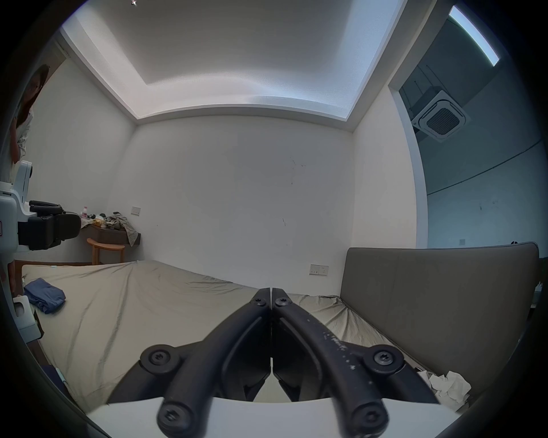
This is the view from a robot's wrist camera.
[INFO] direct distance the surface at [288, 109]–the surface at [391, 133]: 113 centimetres.
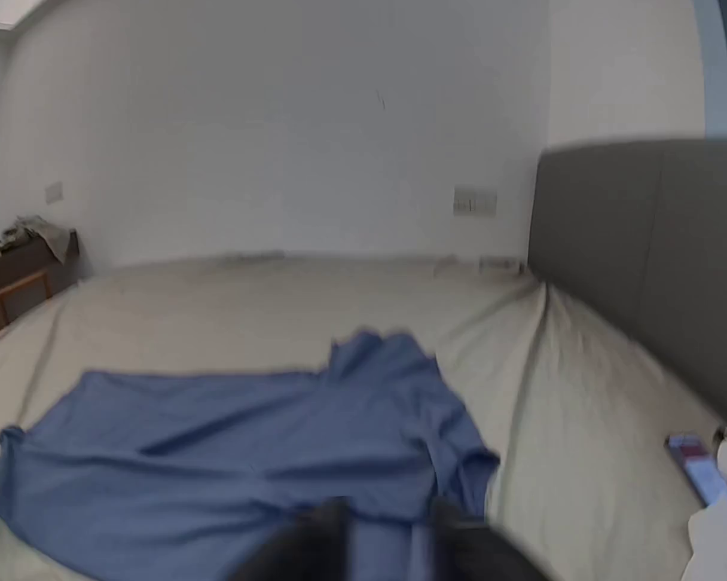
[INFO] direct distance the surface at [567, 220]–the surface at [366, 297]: 71 centimetres.
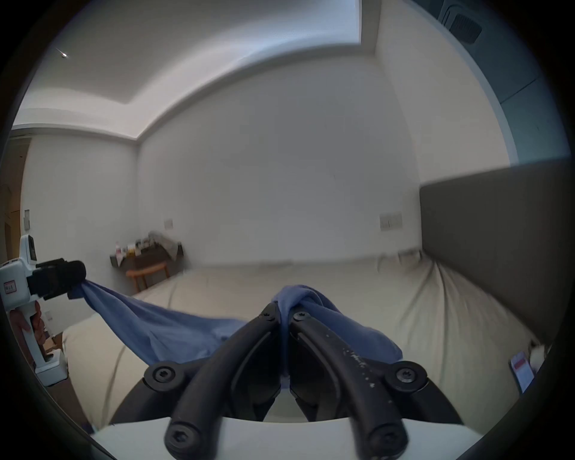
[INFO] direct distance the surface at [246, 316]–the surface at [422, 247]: 127 centimetres.
